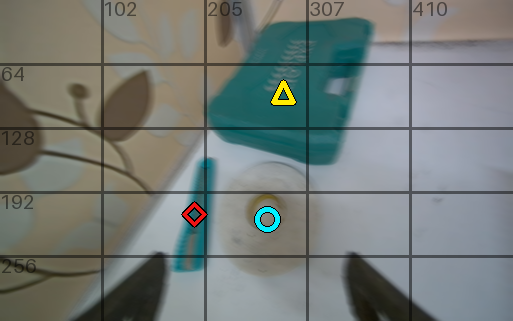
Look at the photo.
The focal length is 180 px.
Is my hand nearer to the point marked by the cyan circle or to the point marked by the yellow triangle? The point marked by the cyan circle.
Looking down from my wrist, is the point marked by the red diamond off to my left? Yes.
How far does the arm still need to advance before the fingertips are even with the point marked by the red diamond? About 112 millimetres.
